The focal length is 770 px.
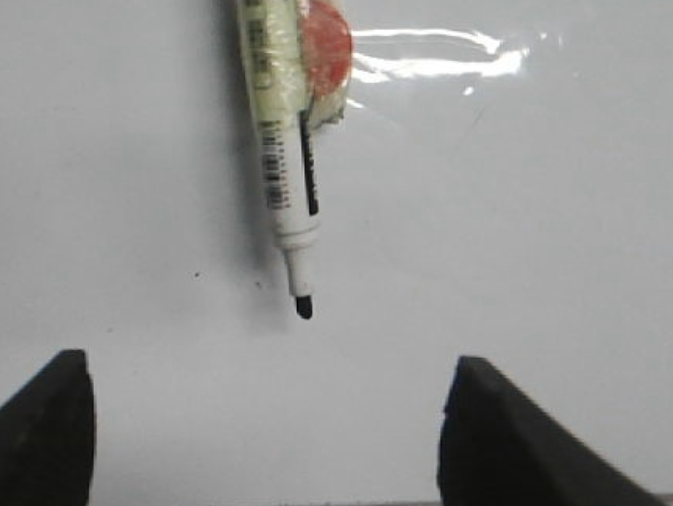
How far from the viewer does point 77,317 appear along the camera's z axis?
0.752 ft

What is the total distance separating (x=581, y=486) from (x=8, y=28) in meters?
0.18

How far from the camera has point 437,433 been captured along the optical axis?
10.24 inches

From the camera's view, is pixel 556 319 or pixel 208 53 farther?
pixel 556 319

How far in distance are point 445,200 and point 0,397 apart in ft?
0.49

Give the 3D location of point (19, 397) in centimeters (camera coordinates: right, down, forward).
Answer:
(-3.9, 1.8, 9.4)

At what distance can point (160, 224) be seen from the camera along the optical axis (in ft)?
0.74

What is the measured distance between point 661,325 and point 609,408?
3.2cm

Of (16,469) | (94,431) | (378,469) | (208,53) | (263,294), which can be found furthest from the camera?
(378,469)

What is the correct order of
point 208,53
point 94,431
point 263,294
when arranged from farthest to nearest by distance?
point 263,294, point 208,53, point 94,431

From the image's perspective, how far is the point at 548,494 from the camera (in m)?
0.08

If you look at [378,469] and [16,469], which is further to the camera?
[378,469]

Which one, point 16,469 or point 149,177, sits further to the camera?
point 149,177

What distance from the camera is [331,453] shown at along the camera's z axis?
0.26 metres

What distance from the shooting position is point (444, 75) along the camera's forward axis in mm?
225

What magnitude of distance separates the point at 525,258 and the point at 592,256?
21 mm

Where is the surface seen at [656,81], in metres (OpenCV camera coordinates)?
(0.094, -0.051, 0.235)

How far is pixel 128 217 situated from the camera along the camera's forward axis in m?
0.22

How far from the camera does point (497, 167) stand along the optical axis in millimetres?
236

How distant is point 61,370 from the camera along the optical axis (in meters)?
0.10

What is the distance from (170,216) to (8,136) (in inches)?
2.01

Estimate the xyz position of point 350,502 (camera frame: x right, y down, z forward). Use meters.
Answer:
(0.004, 0.081, 0.263)

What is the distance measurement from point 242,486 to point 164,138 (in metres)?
0.12
